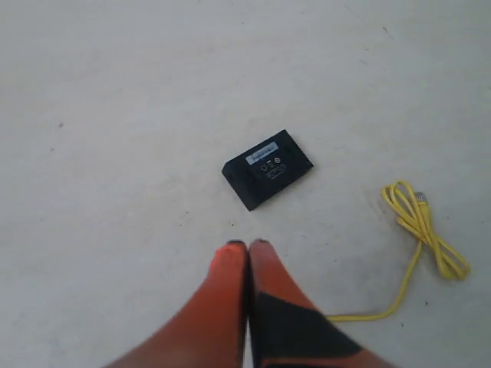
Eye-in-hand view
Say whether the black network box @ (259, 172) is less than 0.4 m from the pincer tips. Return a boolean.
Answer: True
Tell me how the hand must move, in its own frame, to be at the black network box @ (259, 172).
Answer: Right: 0.014 m, down: 0.068 m, forward: 0.257 m
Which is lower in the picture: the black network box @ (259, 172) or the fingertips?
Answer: The fingertips
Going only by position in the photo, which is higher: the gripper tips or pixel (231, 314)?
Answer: The gripper tips
